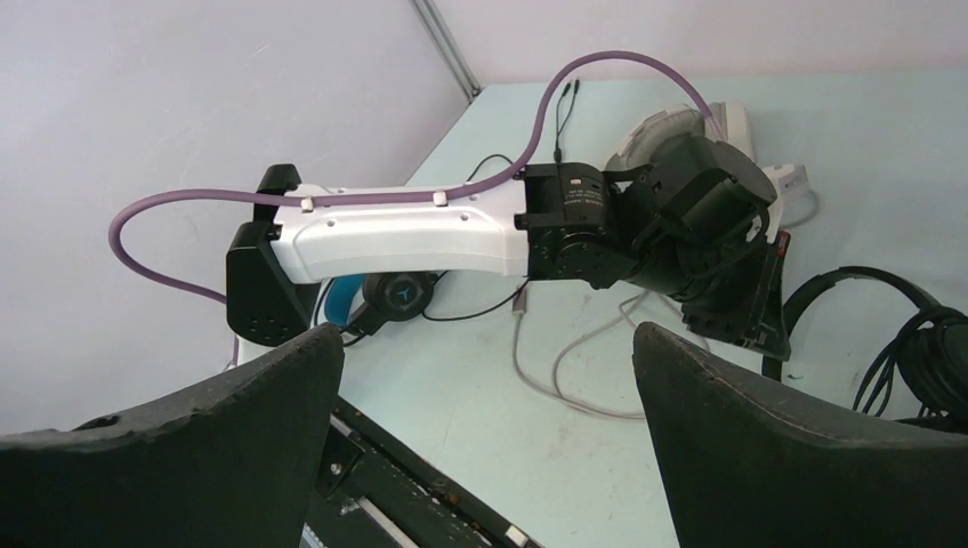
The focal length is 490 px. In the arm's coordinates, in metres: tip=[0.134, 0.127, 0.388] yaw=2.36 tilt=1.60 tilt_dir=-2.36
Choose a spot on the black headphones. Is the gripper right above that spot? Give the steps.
Black headphones: at (942, 360)
Where the gripper would land: below the picture
Error right in the picture ≈ 0.194 m
Error up in the picture ≈ 0.081 m
Picture right, in the arm's axes = (cos(yaw), sin(yaw)) = (cos(2.36), sin(2.36)) = (-0.710, 0.704)
Picture up, in the arm's axes = (-sin(yaw), cos(yaw)) = (-0.704, -0.710)
Move = error right × picture right + error up × picture up = 0.194 × (-0.710, 0.704) + 0.081 × (-0.704, -0.710) = (-0.195, 0.079) m
Target = tip + move = (0.134, 0.127) + (-0.195, 0.079) = (-0.061, 0.206) m
Distance to move = √((-0.195)² + 0.079²) = 0.210 m
Lined up (within 0.02 m)? 0.210 ≥ 0.02, so no
